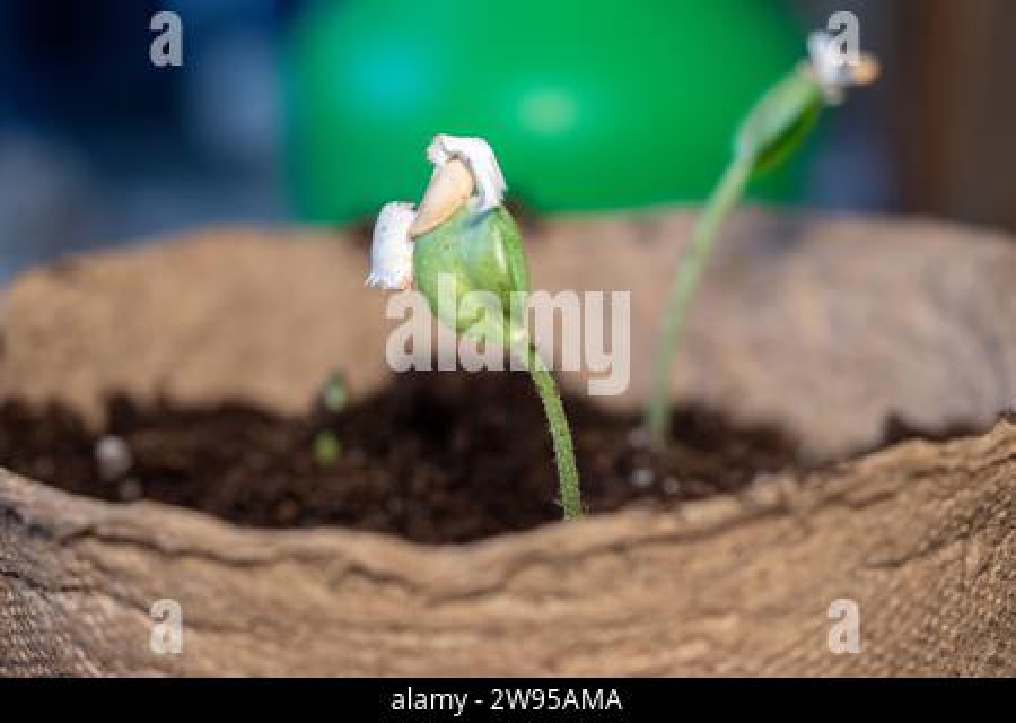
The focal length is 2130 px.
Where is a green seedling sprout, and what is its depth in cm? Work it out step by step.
Pixel: (746, 163)
Endpoints: (646, 425), (831, 41)
Size in pixels = √((831 - 646)² + (425 - 41)²) = 426 px
Actual size ≈ 6.1 cm
Distance = focal length × actual size / size in pixels = 2130 × 6.1 / 426 = 30.5 cm
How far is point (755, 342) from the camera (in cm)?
35.3
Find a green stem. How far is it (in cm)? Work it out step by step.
Pixel: (687, 290)
Endpoints: (651, 437), (734, 159)
Size in pixels = √((734 - 651)² + (437 - 159)²) = 290 px
Actual size ≈ 4.3 cm
Distance = focal length × actual size / size in pixels = 2130 × 4.3 / 290 = 31.6 cm
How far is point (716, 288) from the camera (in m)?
0.36
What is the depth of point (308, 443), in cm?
33.0
